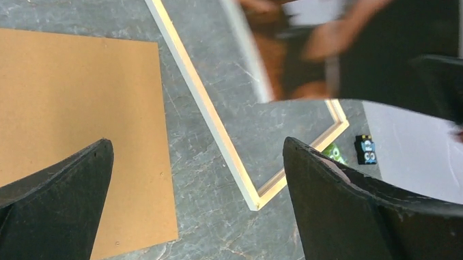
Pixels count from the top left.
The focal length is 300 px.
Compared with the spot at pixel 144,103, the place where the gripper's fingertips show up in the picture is lower.
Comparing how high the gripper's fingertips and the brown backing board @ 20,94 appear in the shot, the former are lower.
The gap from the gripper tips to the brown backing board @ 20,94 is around 31 centimetres.
